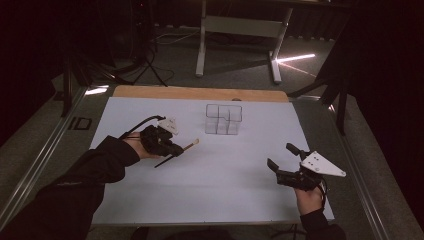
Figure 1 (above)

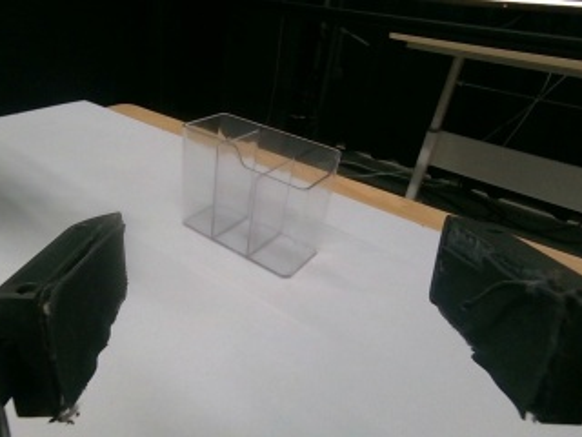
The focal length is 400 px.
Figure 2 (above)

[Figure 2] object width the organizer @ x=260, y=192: 133 mm
